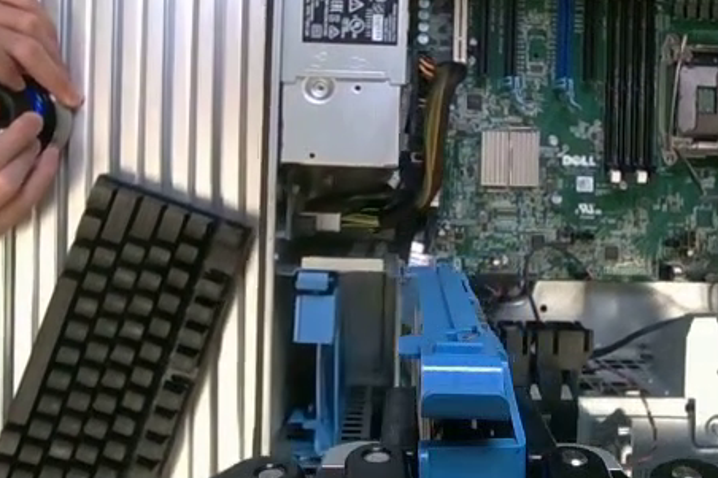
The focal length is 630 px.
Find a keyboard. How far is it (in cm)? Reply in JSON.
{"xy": [100, 364], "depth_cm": 46.1}
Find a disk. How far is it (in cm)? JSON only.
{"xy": [463, 404], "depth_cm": 12.2}
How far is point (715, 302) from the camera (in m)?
0.50
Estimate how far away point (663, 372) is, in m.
0.44
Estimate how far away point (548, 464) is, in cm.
11.0
